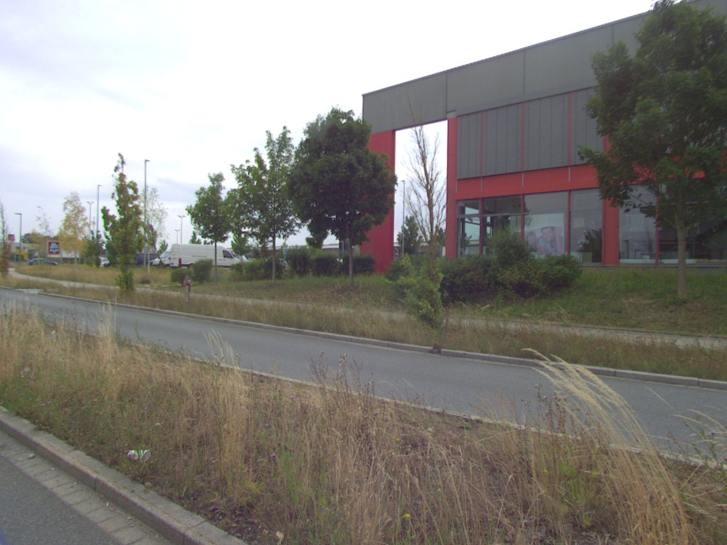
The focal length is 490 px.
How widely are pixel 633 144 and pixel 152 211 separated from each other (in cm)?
3067

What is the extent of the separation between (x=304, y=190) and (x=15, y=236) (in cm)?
2470

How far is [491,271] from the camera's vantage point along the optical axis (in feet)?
60.3

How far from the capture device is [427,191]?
11.9m

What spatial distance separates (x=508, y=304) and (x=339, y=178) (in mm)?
8062

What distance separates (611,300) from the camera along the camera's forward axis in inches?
626

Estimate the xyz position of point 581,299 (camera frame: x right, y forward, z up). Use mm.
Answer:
(7082, 16194, -850)

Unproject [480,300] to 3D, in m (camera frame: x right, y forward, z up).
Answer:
(4.23, 17.99, -0.99)

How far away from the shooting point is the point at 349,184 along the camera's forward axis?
65.9 feet

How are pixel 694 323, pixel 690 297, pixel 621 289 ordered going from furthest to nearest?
pixel 621 289 → pixel 690 297 → pixel 694 323

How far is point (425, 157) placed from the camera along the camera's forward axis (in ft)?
39.9

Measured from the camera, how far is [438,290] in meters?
11.5

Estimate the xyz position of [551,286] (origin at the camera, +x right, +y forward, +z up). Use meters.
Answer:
(6.85, 18.08, -0.48)

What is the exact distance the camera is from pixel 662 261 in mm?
20867

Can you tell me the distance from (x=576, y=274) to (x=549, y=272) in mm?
1232

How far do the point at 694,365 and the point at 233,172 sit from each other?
21.6 m

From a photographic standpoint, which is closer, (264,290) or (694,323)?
(694,323)

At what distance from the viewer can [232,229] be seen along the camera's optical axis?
28.8 metres

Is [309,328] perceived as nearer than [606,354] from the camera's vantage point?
No

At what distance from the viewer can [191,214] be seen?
28101mm

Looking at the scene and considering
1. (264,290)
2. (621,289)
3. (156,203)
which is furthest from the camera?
(156,203)

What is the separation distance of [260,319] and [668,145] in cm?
1248

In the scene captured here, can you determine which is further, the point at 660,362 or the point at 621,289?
the point at 621,289
